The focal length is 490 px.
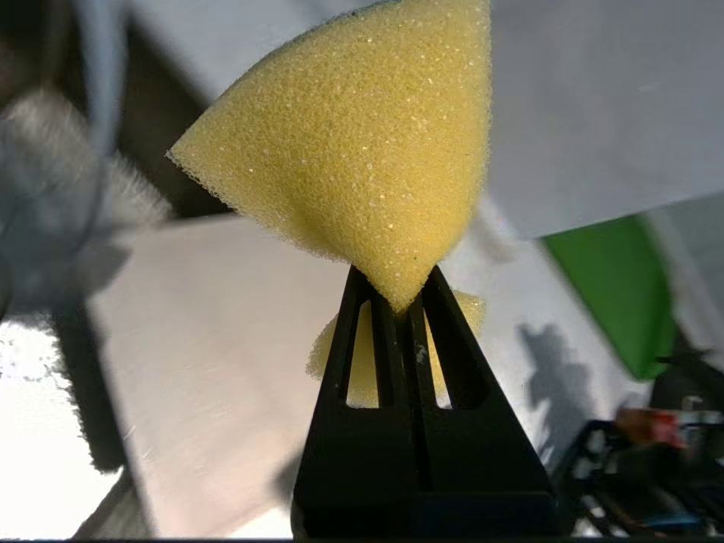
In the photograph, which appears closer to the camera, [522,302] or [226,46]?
[226,46]

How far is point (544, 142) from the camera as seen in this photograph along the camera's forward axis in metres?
0.514

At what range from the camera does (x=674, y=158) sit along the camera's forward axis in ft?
1.519

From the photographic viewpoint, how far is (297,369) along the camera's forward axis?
46.6 centimetres

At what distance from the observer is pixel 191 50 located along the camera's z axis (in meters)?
0.456

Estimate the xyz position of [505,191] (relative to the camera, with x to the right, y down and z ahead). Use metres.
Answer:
(0.167, -0.093, 0.574)

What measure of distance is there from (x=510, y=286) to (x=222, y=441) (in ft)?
1.546

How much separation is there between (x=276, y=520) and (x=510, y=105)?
455mm

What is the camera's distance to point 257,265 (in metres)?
0.460

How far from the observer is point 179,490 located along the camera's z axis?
377mm

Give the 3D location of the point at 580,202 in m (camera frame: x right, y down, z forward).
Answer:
(0.240, -0.076, 0.542)

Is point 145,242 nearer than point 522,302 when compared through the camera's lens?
Yes

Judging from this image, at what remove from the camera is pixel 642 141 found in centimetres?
46.7

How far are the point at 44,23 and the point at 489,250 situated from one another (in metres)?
0.536

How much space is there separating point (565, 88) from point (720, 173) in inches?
6.28

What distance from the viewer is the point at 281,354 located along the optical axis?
18.03 inches

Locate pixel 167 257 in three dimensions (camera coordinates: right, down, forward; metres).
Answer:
(-0.161, -0.012, 0.408)

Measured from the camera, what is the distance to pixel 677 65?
415 millimetres

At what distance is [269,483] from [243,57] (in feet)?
1.322

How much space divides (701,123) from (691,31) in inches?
3.13
